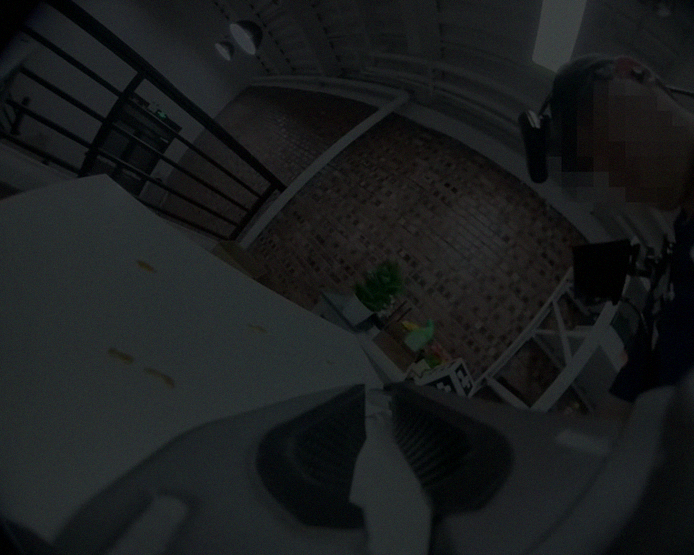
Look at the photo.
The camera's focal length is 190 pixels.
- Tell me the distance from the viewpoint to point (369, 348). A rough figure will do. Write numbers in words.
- Sixty-eight centimetres.
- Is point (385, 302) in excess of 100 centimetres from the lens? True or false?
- False.
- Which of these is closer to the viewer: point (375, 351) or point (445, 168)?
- Point (375, 351).
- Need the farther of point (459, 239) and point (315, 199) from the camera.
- Point (315, 199).
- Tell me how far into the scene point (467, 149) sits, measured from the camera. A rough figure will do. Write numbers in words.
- One hundred twenty-eight centimetres.
